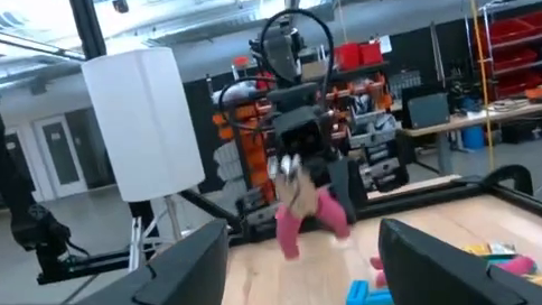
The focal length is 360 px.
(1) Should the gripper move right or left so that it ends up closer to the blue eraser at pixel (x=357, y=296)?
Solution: Right
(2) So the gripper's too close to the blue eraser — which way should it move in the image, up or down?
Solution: Up
